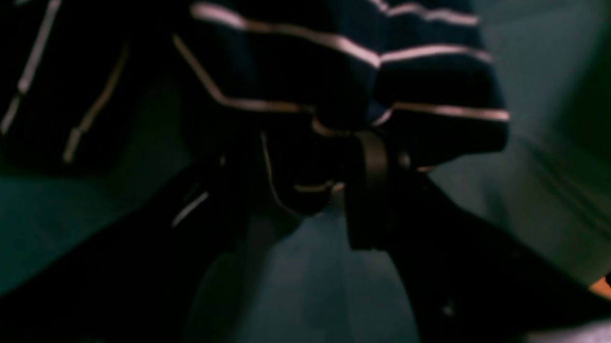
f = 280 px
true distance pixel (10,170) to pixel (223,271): 11.2 cm
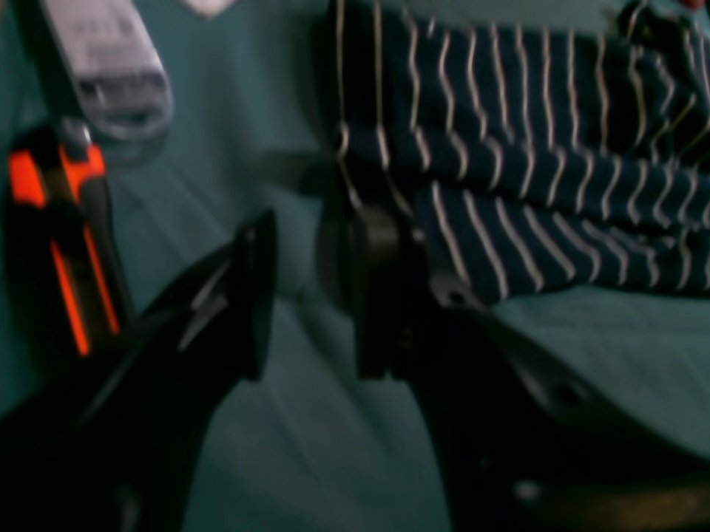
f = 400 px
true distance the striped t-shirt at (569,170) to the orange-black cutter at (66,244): 31.0 cm
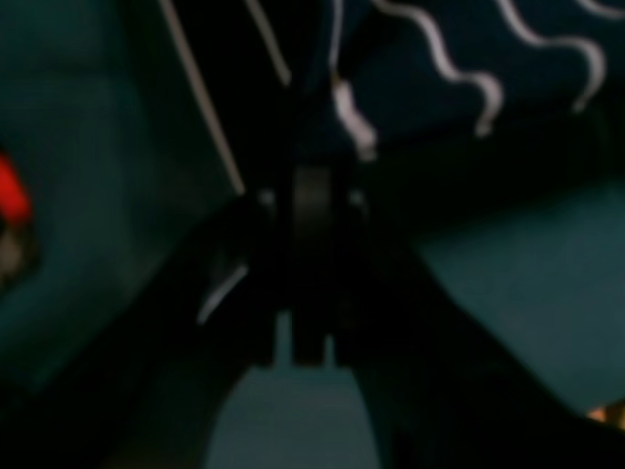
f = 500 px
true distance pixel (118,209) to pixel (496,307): 16.8 cm
